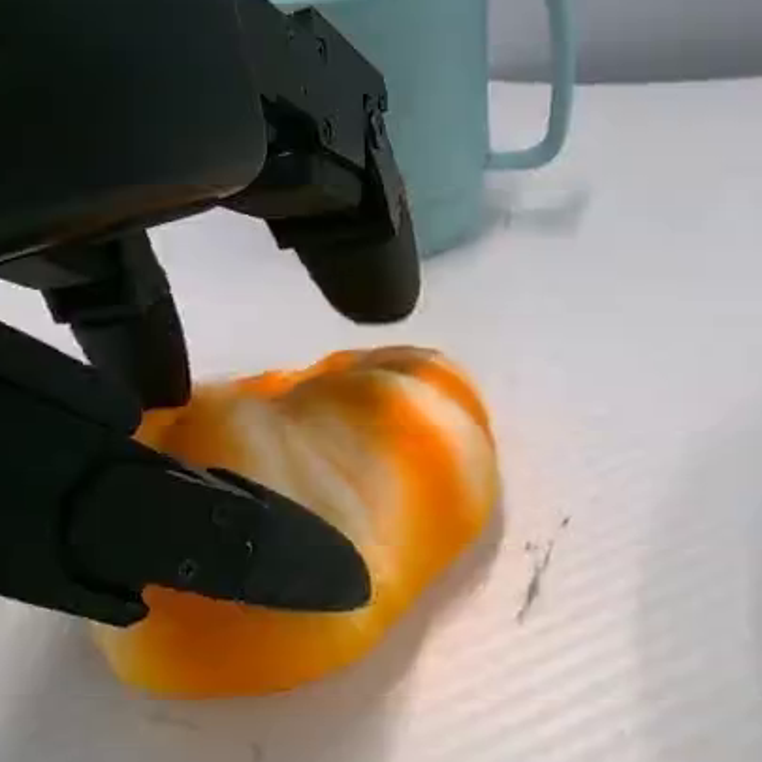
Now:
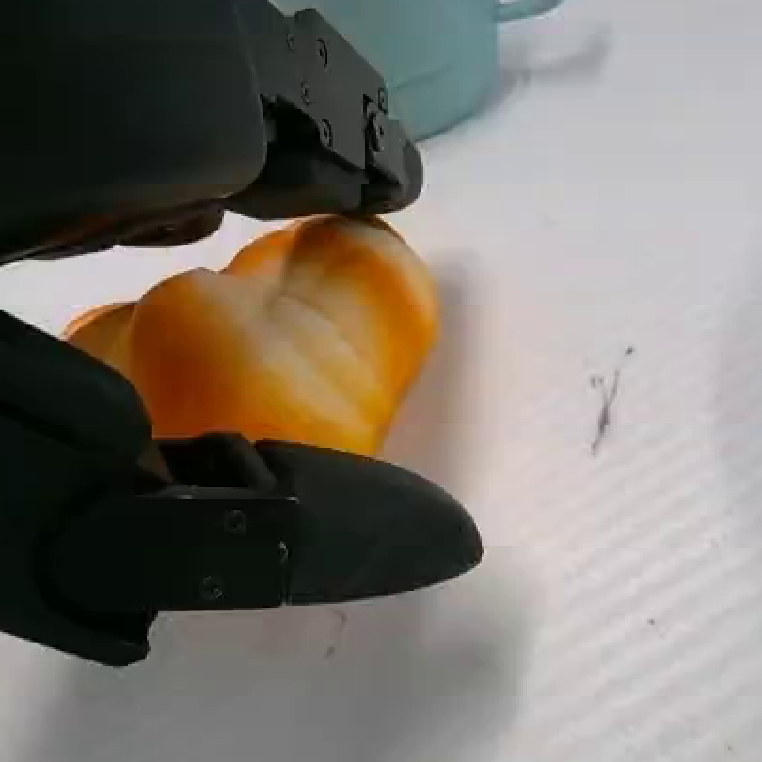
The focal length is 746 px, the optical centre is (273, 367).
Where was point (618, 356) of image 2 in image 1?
[553, 526]
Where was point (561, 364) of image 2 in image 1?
[502, 523]
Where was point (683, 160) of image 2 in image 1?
[639, 336]
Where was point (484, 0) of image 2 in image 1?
[478, 140]
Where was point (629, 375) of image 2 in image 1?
[561, 548]
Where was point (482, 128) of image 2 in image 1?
[461, 263]
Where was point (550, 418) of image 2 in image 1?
[484, 578]
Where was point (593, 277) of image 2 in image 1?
[542, 439]
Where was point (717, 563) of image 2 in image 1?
[617, 756]
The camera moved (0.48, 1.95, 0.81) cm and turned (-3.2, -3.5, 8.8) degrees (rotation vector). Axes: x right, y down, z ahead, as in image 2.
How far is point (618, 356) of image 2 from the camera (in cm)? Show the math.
In image 1: (553, 526)
Lens distortion: small
Without the rotation = (553, 526) rotated by (3.2, 3.5, -8.8) degrees = (622, 438)
Parallax in y = 438 − 356 = 82 px
Pixels from centre = 438 − 367 = 71 px
Depth = (focal length × move down − pixels from centre × move ahead) / parallax = (746 × 1.95 − 71 × 0.81) / 82 = (1454.7 − 57.51) / 82 = 1397.19 / 82 = 17.0 cm
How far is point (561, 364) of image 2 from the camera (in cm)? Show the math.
In image 1: (502, 523)
Lens distortion: small
Without the rotation = (502, 523) rotated by (3.2, 3.5, -8.8) degrees = (569, 442)
Parallax in y = 442 − 364 = 78 px
Pixels from centre = 442 − 367 = 75 px
Depth = (focal length × move down − pixels from centre × move ahead) / parallax = (746 × 1.95 − 75 × 0.81) / 78 = (1454.7 − 60.75) / 78 = 1393.95 / 78 = 17.9 cm
